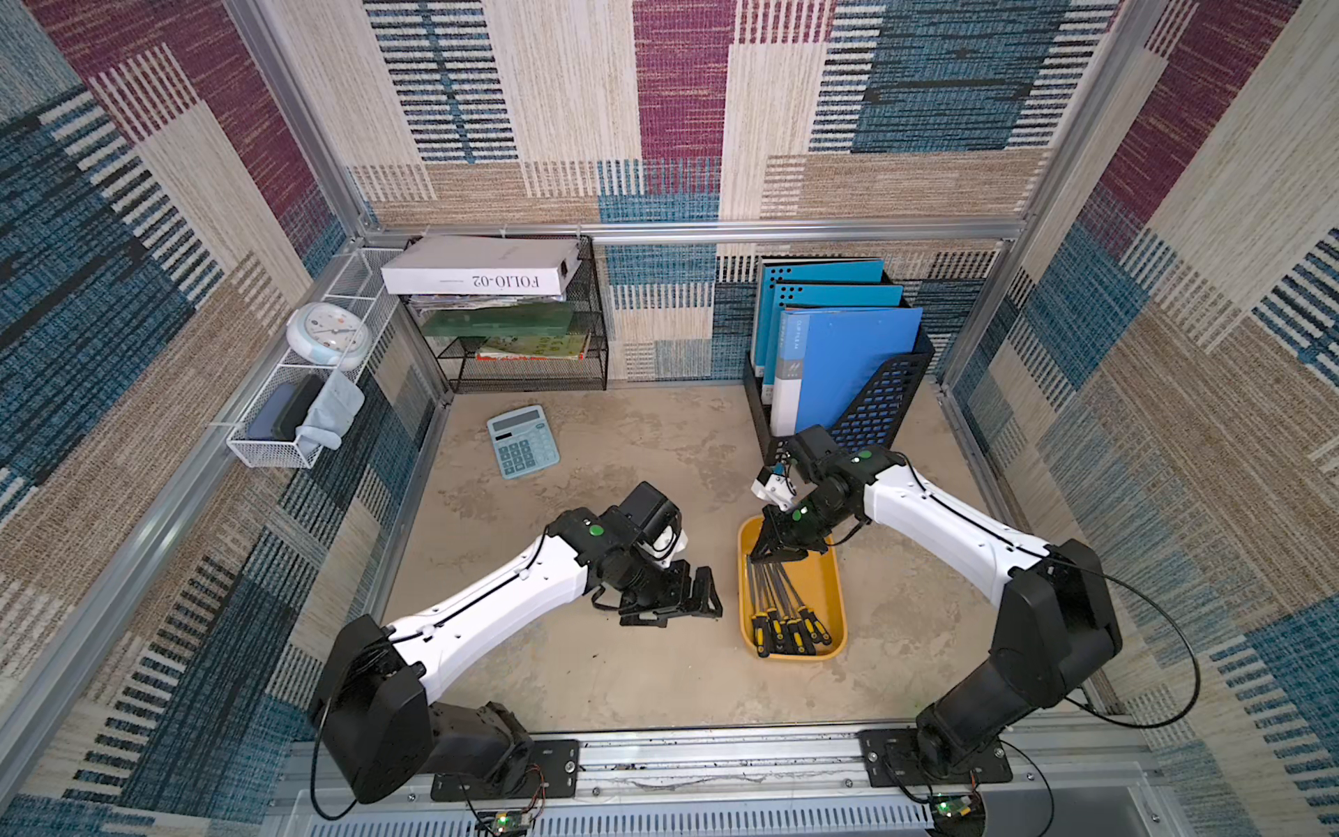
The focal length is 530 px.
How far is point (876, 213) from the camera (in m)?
0.960
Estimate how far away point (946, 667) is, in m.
0.846
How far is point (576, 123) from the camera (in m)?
0.825
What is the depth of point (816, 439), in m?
0.709
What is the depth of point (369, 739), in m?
0.408
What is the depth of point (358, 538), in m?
0.943
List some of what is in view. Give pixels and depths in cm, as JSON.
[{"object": "dark blue case in basket", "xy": [285, 405], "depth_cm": 66.5}, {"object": "black wire desk shelf", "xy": [510, 314], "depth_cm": 102.1}, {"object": "white round clock", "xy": [330, 334], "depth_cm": 76.3}, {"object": "white folio box", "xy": [502, 263], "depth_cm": 83.9}, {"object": "green book on shelf", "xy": [537, 319], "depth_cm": 105.6}]
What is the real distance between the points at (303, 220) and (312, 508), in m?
0.448
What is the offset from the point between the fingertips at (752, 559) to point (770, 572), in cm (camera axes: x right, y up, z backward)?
4.8, -5.0, -11.2
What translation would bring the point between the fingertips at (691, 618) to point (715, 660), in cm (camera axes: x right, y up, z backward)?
4.1, -9.5, -8.3
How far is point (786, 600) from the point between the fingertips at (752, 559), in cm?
13.9
